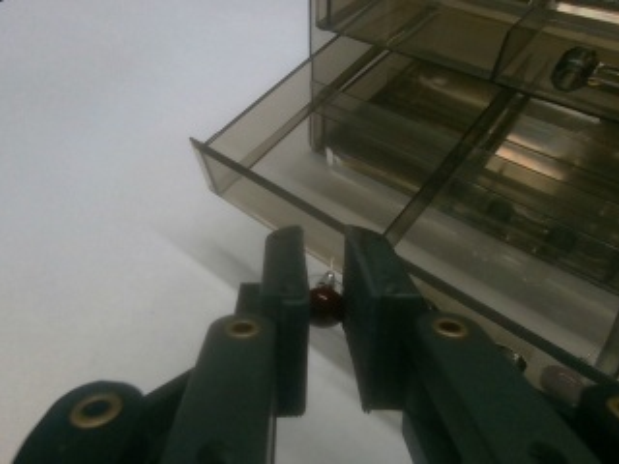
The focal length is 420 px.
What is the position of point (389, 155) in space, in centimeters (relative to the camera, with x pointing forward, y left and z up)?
(21.4, -4.0, 3.8)

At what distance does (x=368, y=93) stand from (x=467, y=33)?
0.204 ft

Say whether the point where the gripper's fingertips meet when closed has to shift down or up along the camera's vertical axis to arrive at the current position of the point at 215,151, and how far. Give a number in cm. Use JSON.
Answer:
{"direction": "up", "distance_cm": 3.6}

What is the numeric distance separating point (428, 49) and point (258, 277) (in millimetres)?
117

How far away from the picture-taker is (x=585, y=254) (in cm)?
17.9

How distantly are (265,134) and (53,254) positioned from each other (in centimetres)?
12.1

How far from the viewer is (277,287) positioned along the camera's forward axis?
0.076 m

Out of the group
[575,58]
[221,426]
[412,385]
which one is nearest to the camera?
[221,426]

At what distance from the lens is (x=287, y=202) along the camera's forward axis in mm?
137

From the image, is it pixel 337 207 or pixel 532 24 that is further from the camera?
pixel 337 207

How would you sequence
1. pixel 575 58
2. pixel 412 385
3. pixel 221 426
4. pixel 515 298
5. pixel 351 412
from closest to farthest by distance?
1. pixel 221 426
2. pixel 412 385
3. pixel 575 58
4. pixel 351 412
5. pixel 515 298

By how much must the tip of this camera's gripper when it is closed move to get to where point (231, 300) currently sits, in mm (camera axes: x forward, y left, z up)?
(70, 37, -24)

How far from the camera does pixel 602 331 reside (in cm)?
17.4

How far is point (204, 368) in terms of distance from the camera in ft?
0.194

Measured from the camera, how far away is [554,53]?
13.7 cm

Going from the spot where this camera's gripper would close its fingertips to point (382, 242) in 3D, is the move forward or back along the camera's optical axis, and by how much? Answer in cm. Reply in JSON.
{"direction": "back", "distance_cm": 2.0}

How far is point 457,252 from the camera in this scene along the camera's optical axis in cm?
19.9

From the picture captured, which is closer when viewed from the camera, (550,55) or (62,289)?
(550,55)

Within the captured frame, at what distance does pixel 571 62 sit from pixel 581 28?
0.010m

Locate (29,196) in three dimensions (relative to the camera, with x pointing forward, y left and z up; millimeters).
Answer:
(225, 156, 20)

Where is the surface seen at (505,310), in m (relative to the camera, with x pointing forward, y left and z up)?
(0.180, -0.082, -0.033)

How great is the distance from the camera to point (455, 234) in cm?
20.5

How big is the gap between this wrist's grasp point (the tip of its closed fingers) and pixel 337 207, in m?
0.106

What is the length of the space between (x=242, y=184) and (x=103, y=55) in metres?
0.252

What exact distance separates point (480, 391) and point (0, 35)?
0.454 m

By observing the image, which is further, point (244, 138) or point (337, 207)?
point (337, 207)

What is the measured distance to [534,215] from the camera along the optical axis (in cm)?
18.1
